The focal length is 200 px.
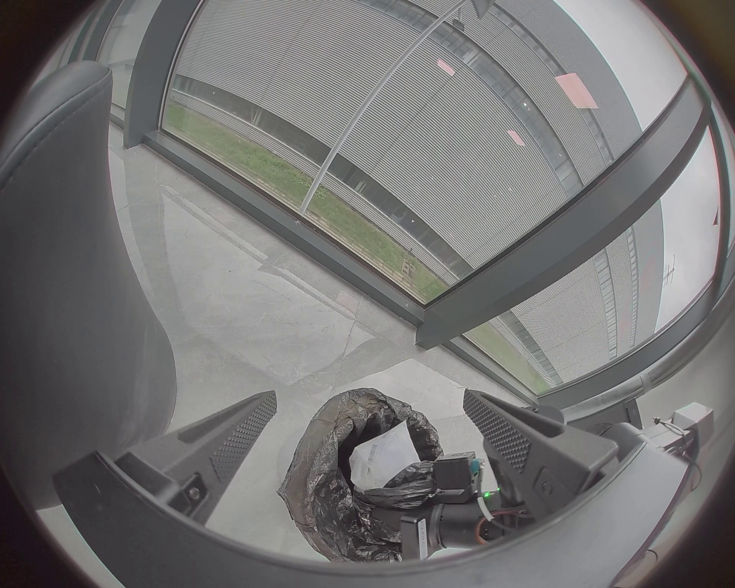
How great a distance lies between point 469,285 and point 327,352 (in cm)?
51.7

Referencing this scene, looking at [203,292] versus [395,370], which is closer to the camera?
[203,292]

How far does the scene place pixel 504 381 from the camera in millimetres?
972

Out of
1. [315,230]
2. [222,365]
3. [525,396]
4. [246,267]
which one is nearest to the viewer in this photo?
[222,365]

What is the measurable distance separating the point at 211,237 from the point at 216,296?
192 mm

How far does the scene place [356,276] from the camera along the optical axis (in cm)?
67.8

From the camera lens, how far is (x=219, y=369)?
33.8 centimetres

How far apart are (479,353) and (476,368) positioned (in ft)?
0.29

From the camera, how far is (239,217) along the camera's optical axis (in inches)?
21.38

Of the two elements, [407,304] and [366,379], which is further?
[407,304]

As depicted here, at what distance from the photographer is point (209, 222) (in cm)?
46.5

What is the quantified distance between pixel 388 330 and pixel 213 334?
0.53 m

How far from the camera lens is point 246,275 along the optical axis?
0.48 m

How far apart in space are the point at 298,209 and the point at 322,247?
16.0 centimetres

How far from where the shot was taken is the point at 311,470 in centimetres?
16.2

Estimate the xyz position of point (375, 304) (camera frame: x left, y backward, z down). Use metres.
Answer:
(-0.026, -0.731, 0.029)

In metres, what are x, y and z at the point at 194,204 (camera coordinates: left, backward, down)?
(0.536, -0.450, -0.281)

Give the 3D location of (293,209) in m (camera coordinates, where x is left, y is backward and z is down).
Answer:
(0.256, -0.616, -0.297)

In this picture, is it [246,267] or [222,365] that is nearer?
[222,365]

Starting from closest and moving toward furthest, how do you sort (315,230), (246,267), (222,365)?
(222,365) → (246,267) → (315,230)

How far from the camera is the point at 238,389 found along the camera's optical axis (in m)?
0.34

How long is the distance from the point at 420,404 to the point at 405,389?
82mm

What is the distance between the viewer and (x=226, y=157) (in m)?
0.50
